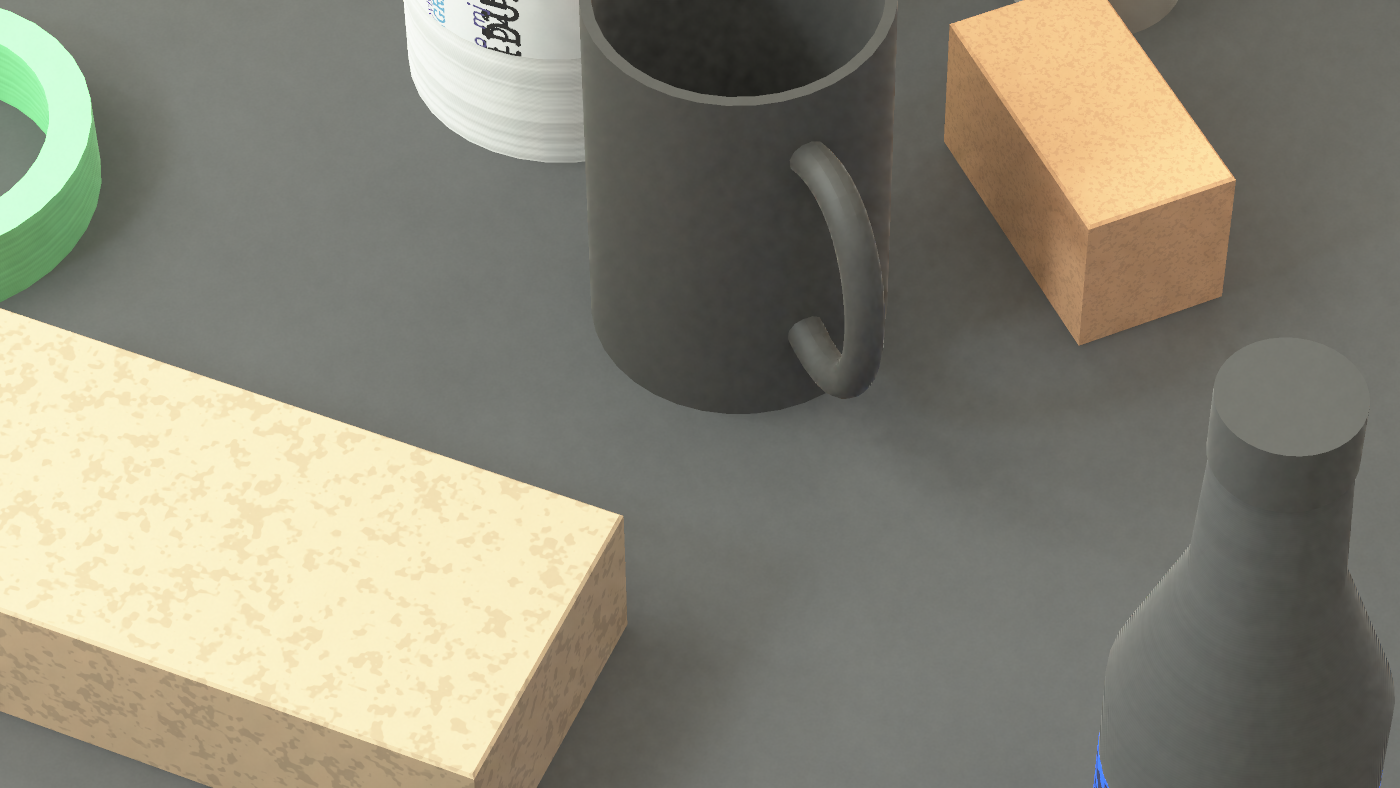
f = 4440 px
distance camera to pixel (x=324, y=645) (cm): 104.9
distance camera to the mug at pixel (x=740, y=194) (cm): 108.9
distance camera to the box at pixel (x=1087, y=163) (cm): 114.5
